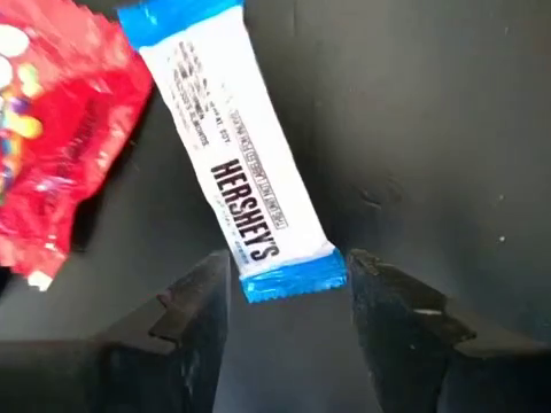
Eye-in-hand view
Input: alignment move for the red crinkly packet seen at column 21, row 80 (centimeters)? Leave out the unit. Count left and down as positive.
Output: [7.1, -5.2]
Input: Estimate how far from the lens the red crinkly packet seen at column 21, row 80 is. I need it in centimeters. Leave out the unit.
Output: 9.5
